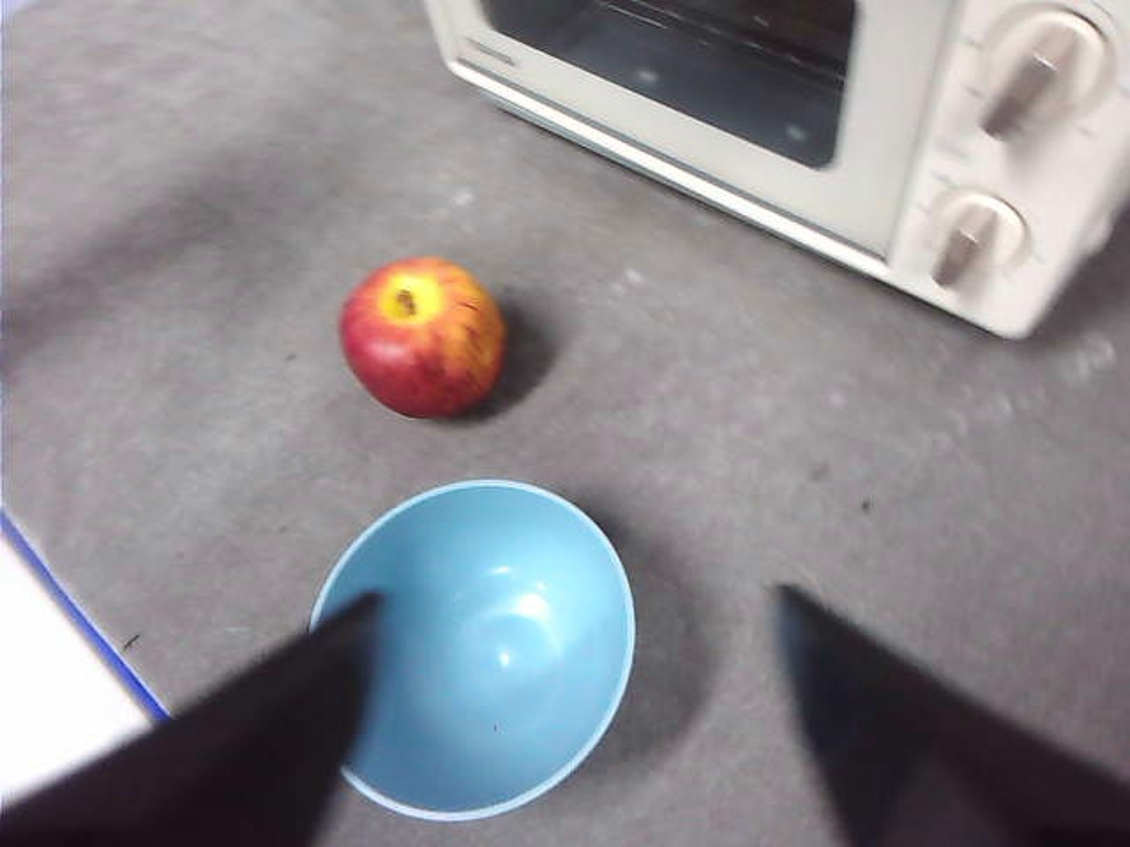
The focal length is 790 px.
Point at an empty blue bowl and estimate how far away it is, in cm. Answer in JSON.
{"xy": [479, 644], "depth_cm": 33.3}
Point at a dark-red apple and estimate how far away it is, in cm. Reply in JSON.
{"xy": [421, 337], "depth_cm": 34.8}
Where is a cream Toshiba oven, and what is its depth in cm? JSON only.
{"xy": [830, 124], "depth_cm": 33.2}
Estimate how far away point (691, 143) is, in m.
0.39
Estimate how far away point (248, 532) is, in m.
0.38
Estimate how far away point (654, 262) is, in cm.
42.6
